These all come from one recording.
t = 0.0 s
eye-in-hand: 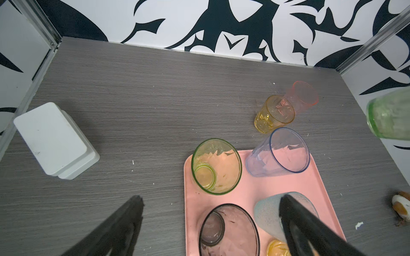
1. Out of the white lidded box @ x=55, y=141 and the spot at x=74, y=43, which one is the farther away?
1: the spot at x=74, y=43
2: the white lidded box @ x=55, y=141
1
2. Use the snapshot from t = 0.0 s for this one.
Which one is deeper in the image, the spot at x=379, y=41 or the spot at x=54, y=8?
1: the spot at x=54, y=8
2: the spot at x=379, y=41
2
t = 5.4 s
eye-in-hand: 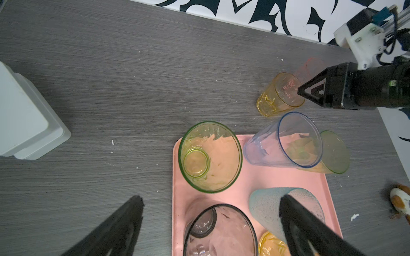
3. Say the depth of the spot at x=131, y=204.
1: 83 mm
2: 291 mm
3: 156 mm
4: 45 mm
1
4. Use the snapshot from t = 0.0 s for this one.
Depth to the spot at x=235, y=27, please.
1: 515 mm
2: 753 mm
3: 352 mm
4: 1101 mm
1
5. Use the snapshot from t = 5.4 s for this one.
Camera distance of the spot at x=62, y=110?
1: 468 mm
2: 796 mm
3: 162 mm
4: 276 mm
4
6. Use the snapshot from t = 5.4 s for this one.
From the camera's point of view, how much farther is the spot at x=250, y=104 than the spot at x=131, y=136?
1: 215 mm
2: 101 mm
2
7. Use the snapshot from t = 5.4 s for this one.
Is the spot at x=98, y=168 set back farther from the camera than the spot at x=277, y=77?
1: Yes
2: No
2
